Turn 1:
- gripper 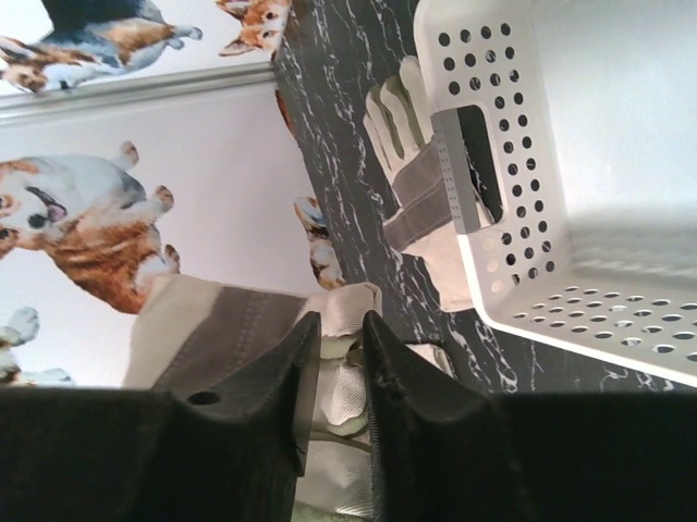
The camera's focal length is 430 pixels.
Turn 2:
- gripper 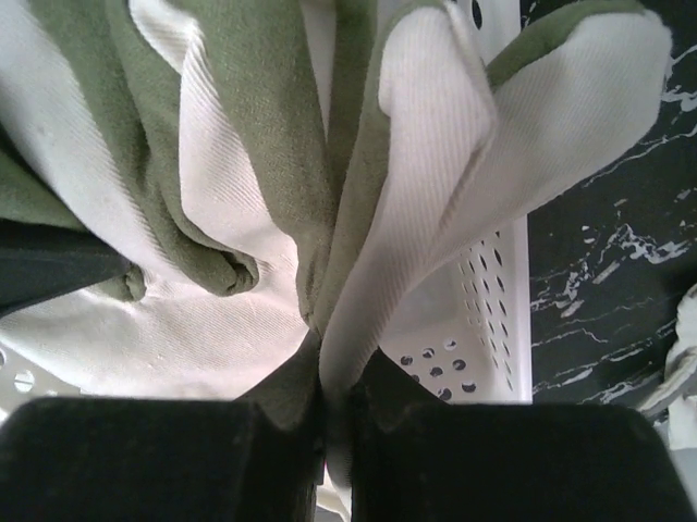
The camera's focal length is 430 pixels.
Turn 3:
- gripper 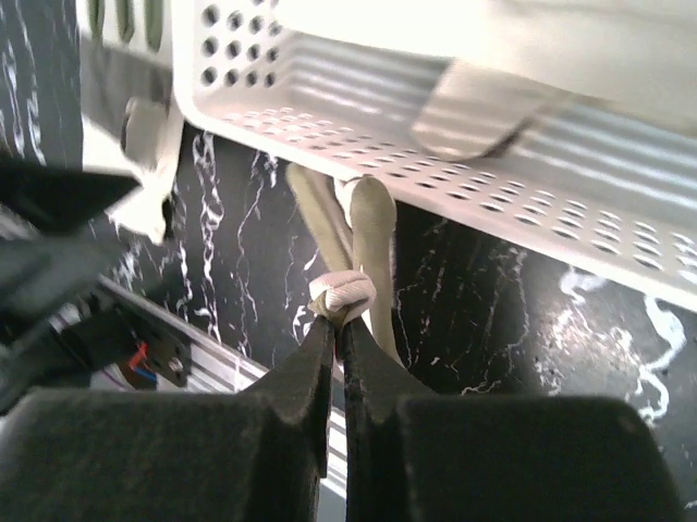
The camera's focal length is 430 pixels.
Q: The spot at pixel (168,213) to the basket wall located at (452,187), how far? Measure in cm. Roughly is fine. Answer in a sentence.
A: As the crow flies, the spot at pixel (168,213) to the basket wall located at (452,187) is 30 centimetres.
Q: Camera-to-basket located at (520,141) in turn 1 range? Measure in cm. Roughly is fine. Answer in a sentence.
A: From the lens, the basket located at (520,141) in turn 1 is about 28 centimetres away.
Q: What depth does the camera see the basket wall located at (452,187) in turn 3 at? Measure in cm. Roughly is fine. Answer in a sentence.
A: From the lens, the basket wall located at (452,187) in turn 3 is about 19 centimetres away.
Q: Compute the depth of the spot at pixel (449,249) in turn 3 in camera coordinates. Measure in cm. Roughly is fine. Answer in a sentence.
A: The spot at pixel (449,249) in turn 3 sits 27 centimetres from the camera.
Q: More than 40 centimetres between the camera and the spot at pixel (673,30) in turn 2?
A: Nope.
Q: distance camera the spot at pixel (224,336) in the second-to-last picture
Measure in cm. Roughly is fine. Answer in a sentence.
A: Along the camera's viewing axis, the spot at pixel (224,336) in the second-to-last picture is 15 centimetres out.
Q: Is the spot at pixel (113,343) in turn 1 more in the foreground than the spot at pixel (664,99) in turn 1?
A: Nope.
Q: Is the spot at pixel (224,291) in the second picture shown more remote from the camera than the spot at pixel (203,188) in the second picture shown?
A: Yep.
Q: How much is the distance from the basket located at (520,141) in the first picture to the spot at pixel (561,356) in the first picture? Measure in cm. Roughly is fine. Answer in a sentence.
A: The estimated distance from the spot at pixel (561,356) in the first picture to the basket located at (520,141) in the first picture is 18 centimetres.
